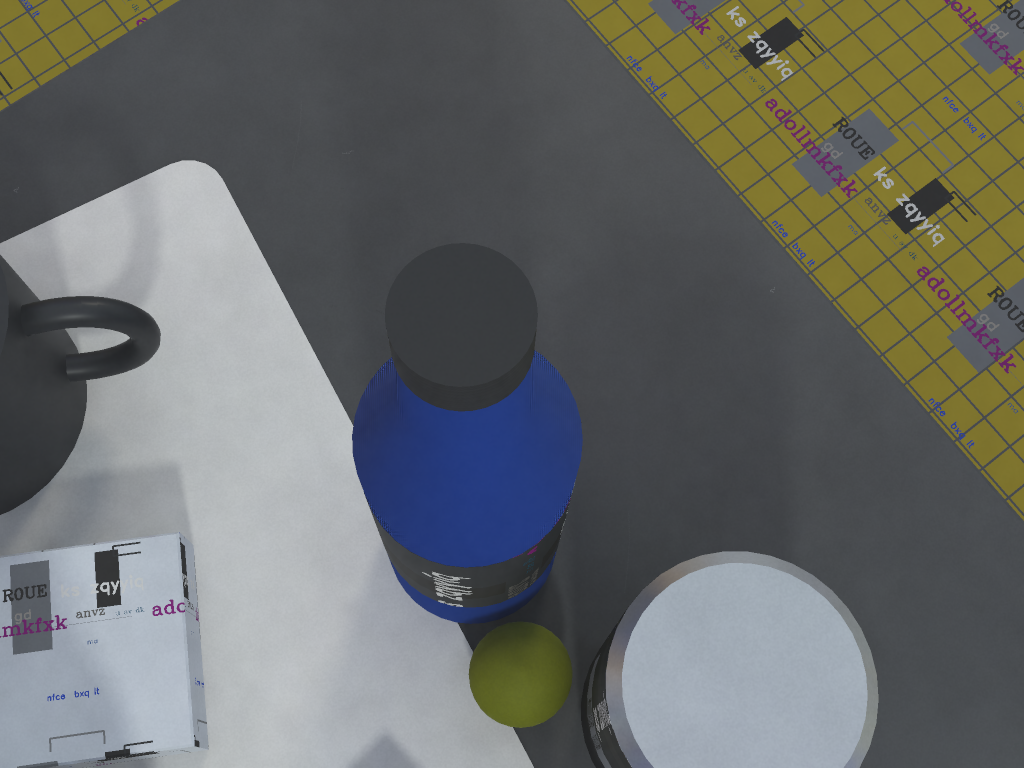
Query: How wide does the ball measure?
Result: 1.3 inches
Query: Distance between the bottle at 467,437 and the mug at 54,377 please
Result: 8.6 inches
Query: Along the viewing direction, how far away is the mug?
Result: 18.4 inches
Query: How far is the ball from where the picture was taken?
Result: 17.5 inches
